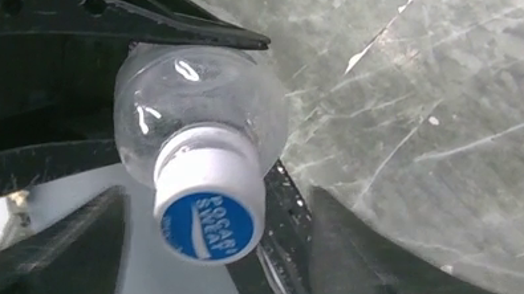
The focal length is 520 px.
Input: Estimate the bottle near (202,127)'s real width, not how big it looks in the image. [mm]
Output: about 58 millimetres
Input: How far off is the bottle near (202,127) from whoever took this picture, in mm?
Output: about 154 millimetres
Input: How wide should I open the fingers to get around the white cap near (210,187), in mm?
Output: about 29 millimetres
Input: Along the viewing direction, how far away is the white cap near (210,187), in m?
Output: about 0.133 metres
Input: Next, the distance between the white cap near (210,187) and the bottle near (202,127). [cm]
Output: about 2.7 centimetres
